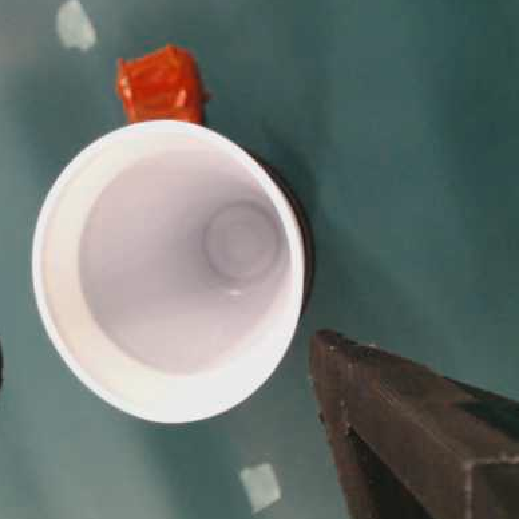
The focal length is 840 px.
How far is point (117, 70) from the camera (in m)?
0.31
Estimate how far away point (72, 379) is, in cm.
33.1
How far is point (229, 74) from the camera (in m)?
0.30
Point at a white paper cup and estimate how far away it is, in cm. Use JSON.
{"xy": [170, 254], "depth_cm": 29.4}
